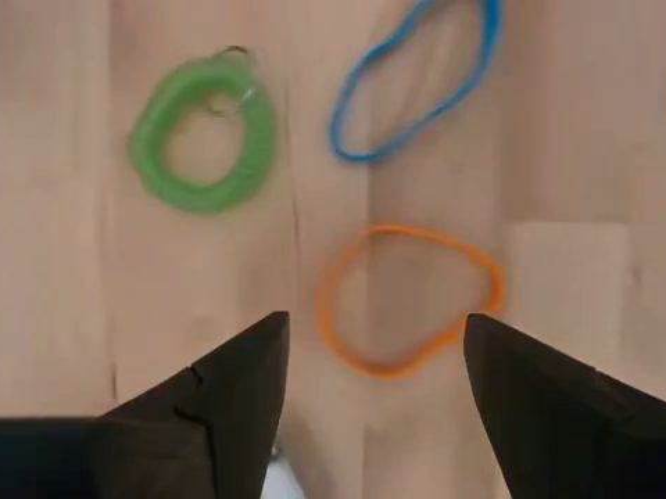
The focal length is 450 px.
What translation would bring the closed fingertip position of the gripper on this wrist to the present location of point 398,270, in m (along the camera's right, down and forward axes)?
(0.011, -0.011, 0.056)

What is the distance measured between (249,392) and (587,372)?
5.6 cm

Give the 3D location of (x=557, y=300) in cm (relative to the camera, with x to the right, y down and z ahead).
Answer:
(8.2, 1.9, 16.2)

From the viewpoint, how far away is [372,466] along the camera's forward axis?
0.169 metres

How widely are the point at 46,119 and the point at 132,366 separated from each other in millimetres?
98

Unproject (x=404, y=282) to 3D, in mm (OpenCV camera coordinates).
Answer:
(26, 12, 164)

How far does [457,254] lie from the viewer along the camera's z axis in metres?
0.163

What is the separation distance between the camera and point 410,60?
0.525ft

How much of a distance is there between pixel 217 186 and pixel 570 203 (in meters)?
0.128

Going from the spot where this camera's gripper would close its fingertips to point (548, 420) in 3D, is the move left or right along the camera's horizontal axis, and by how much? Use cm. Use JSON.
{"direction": "right", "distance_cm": 2.1}

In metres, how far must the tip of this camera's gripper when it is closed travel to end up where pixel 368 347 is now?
0.060

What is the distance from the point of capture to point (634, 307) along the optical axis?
16.1 centimetres

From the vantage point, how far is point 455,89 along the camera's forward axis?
160 millimetres

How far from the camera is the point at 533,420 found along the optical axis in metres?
0.074

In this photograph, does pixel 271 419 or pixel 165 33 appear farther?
pixel 165 33

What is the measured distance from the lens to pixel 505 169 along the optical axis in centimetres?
16.0

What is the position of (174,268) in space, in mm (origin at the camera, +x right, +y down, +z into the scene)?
(-59, 7, 170)

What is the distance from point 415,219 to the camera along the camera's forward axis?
163 millimetres

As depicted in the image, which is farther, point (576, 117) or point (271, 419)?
point (576, 117)

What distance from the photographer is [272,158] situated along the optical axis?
16.4 cm

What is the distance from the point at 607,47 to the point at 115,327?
0.207m

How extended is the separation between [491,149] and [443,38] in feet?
0.141

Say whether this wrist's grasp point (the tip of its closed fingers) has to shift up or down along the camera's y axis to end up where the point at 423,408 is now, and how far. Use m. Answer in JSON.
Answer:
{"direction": "down", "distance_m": 0.040}

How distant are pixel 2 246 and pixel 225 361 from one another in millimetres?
146

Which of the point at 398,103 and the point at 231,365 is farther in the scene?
the point at 398,103
